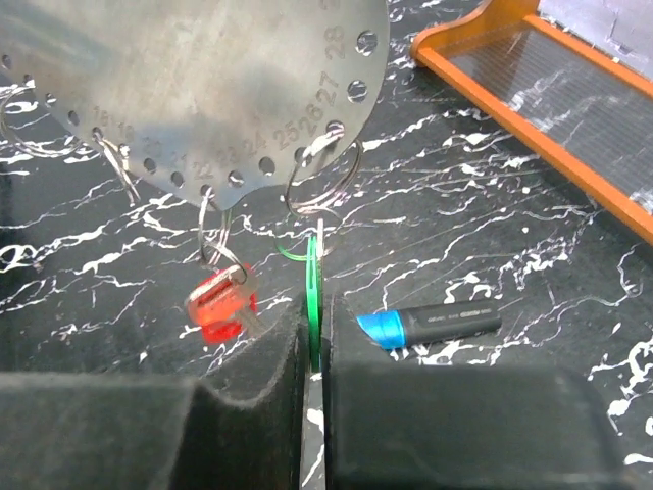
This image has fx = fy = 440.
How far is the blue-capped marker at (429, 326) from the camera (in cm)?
29.7
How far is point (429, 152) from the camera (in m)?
0.43
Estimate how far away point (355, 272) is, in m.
0.35
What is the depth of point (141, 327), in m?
0.32
